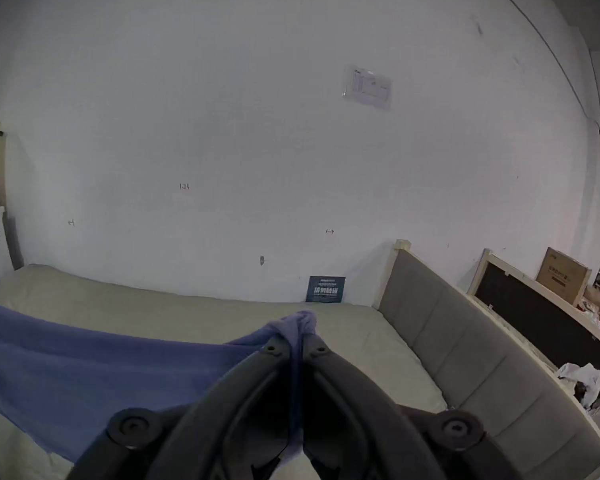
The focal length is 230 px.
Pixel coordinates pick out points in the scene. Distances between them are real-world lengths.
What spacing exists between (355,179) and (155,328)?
3.170ft

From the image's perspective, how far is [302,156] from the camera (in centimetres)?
83.1

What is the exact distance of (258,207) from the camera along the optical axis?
0.869 m

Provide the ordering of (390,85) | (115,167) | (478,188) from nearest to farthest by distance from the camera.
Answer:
(115,167), (390,85), (478,188)

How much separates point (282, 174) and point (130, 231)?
2.260ft

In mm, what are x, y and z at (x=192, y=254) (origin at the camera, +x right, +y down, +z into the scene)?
(-452, 61, 878)

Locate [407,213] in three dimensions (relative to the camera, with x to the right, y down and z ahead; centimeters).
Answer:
(51.7, -12.4, 100.2)

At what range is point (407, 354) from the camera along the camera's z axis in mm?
697

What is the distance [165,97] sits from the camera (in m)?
0.644

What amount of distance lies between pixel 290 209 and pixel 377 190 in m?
0.388

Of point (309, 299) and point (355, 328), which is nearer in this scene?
point (355, 328)

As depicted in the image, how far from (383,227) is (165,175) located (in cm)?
95.8

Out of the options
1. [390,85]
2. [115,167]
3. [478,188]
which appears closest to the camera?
[115,167]

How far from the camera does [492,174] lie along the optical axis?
1.024 metres

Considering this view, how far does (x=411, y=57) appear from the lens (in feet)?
2.400

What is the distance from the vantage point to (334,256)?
100.6 cm

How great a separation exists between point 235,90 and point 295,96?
23.0cm

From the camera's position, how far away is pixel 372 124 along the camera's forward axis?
32.62 inches

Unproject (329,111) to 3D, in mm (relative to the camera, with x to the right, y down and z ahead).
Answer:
(114, -500, 784)

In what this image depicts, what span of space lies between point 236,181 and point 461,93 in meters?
1.226

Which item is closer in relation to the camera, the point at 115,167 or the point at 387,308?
the point at 115,167

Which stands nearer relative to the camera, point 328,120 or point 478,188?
point 328,120

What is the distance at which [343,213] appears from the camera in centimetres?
94.3
